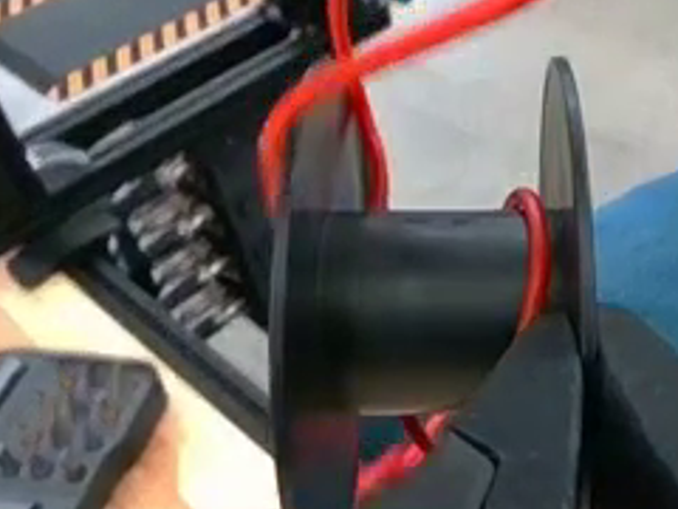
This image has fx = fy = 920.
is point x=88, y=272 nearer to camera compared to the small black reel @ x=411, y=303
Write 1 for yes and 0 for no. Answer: 0
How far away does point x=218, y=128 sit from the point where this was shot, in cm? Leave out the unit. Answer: 59.5
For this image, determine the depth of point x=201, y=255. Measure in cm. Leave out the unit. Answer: 64.5
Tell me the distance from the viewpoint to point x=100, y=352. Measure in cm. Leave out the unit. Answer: 47.6
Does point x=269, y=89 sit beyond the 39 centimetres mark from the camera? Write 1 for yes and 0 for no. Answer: 1
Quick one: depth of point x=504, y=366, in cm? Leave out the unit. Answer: 8.6
